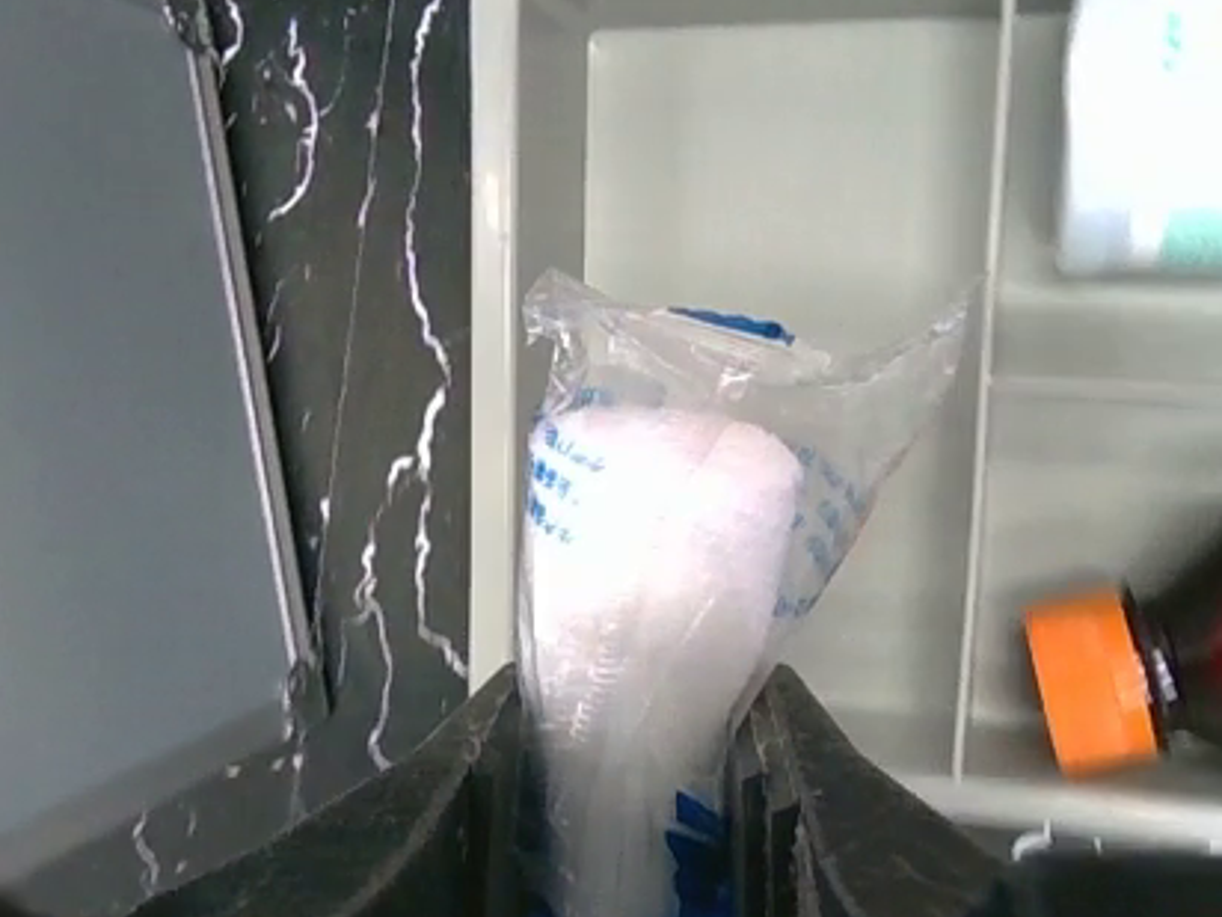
Before grasping, the arm should get the lid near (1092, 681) into the image centre. Should the camera yaw right or left?
(A) right
(B) left
A
From which side should air be blown at the lid to move it away from the photo's middle, right or left?
(A) right
(B) left
B
